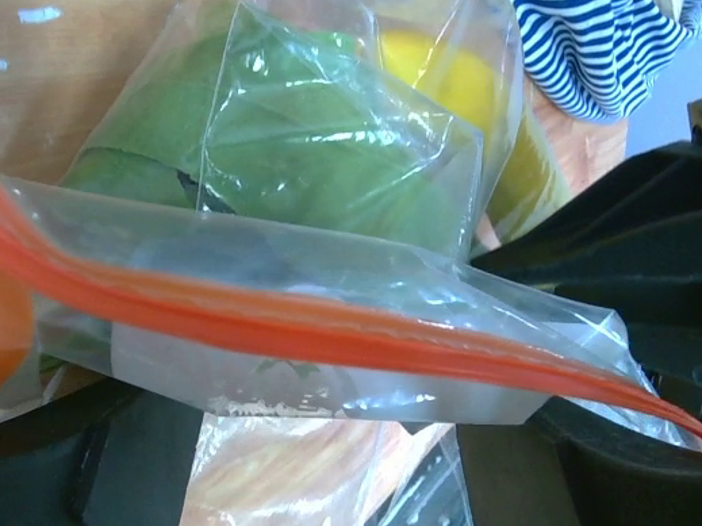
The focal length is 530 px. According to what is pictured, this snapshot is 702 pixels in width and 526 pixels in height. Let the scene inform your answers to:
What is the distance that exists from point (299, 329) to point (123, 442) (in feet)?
0.126

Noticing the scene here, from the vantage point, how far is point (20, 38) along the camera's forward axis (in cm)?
10.4

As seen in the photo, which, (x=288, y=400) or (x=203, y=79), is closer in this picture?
(x=288, y=400)

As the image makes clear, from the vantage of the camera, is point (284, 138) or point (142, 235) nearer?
point (142, 235)

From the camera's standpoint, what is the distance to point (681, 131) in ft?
1.973

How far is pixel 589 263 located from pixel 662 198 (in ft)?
0.113

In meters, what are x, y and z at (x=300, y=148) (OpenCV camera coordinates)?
(-0.012, -0.028, 0.130)

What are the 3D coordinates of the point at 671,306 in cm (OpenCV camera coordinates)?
(9.0, 1.2, 15.0)

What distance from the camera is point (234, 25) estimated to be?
124 mm

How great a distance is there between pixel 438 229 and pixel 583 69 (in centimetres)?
23.5

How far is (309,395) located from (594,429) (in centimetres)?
4.6

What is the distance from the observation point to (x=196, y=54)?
0.120 metres

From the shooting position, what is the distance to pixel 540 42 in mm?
297

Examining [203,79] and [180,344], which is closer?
[180,344]

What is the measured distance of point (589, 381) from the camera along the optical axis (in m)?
0.101

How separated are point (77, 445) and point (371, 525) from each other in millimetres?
206

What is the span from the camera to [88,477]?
75 millimetres

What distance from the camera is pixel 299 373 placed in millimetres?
82

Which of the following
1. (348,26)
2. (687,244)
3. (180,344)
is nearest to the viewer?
(180,344)

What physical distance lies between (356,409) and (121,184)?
6.8 cm

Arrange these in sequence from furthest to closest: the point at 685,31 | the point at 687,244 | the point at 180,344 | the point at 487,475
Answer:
the point at 685,31 → the point at 687,244 → the point at 487,475 → the point at 180,344

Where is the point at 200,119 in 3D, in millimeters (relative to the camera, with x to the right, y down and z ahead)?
(-33, -32, 117)

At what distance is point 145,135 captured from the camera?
0.367ft
